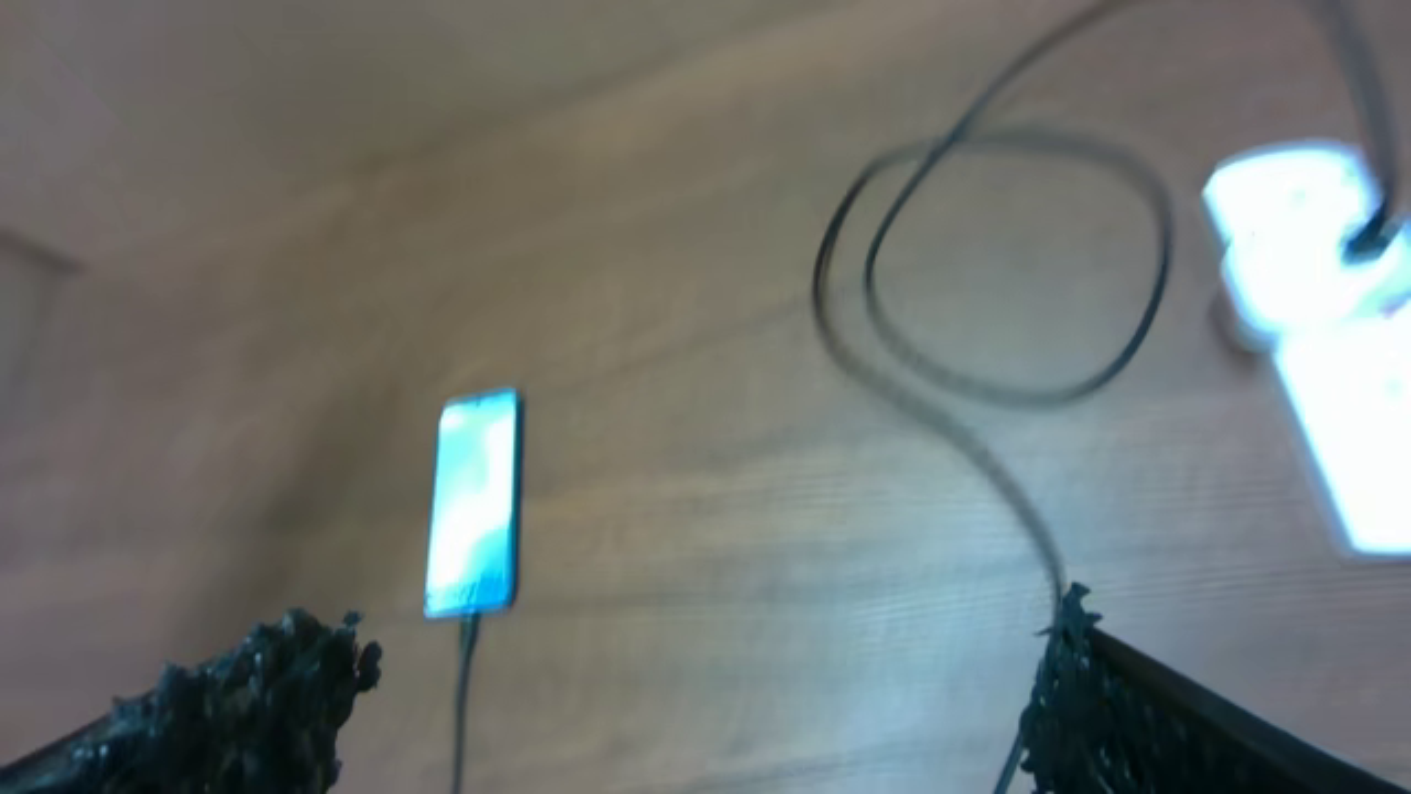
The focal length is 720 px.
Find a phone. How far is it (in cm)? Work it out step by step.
Position in the image: (472, 550)
Edge pixels: (468, 614), (479, 395)
Apparent span = sqrt((479 - 468)^2 + (614 - 395)^2) = 219 px
Actual span ≈ 16.4 cm
Distance from the camera = focal length * actual span / apparent span = 720 * 16.4 / 219 = 53.9 cm
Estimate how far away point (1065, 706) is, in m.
0.089
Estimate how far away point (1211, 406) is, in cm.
37.3
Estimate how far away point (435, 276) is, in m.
0.642
